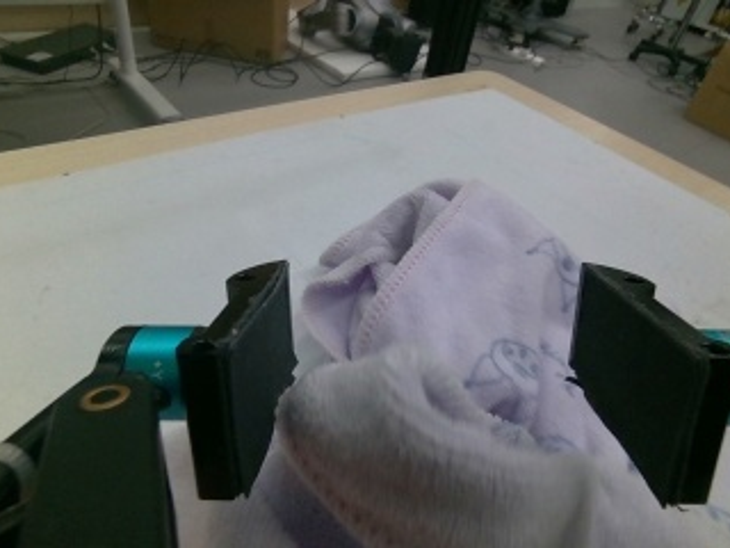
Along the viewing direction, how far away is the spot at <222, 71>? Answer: 1969 millimetres
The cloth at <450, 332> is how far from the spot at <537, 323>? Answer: 31 millimetres
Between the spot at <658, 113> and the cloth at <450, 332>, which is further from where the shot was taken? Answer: the spot at <658, 113>
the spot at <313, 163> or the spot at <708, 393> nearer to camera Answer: the spot at <708, 393>
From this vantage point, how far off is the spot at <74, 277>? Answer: 231 millimetres
